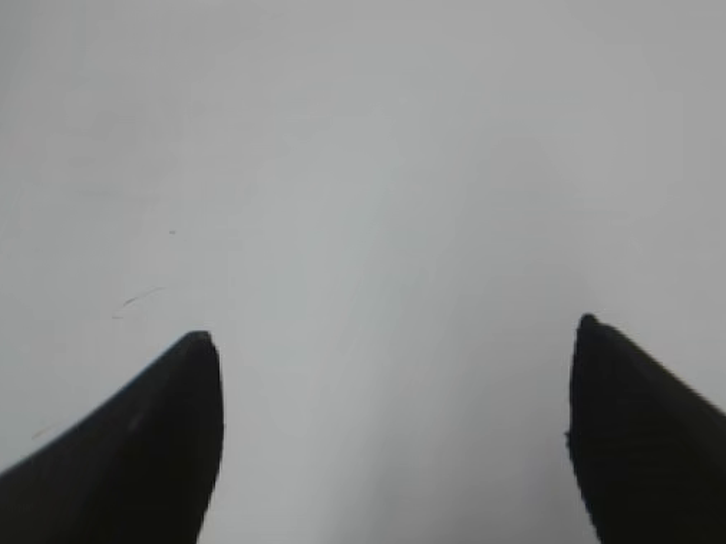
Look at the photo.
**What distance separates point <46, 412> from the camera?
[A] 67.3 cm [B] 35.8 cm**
B

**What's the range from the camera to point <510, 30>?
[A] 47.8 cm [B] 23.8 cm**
A

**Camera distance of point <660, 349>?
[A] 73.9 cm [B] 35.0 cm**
B

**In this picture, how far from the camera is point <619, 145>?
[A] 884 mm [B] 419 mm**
B

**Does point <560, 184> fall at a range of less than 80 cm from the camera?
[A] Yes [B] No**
A

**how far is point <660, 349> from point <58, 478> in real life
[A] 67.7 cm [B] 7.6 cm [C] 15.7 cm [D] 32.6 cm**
D

